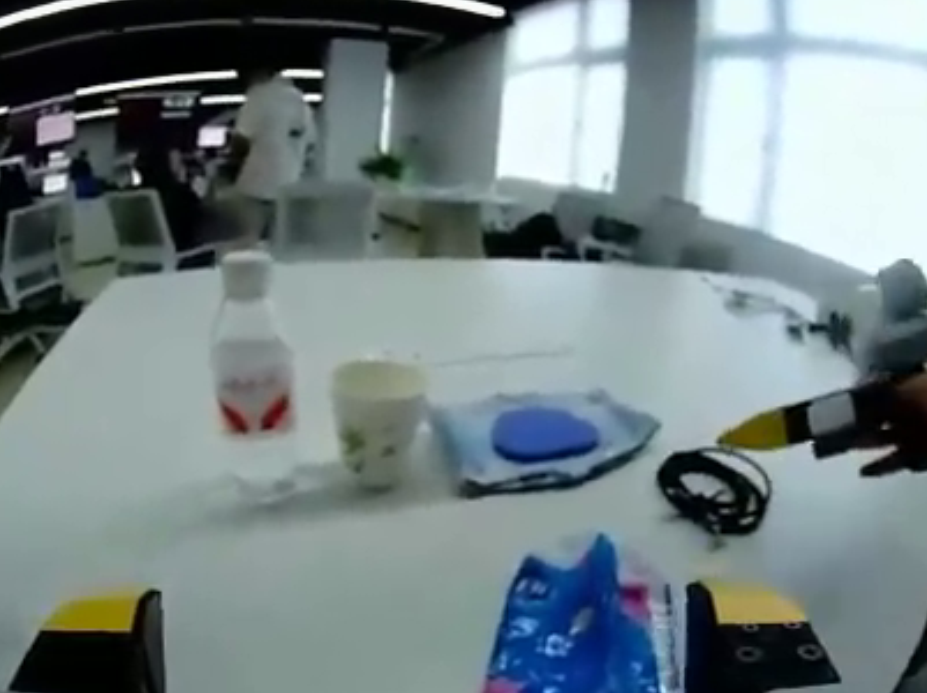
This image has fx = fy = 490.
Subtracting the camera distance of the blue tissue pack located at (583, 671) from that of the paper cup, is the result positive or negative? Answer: Positive.
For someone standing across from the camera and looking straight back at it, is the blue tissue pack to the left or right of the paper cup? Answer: Left.
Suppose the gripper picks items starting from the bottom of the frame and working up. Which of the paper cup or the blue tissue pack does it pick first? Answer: The blue tissue pack.
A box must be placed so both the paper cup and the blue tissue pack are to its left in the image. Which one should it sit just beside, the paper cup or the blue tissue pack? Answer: The blue tissue pack.
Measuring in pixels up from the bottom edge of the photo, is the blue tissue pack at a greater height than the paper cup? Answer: No.
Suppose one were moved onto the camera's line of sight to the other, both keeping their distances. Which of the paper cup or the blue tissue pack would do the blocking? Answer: The blue tissue pack.
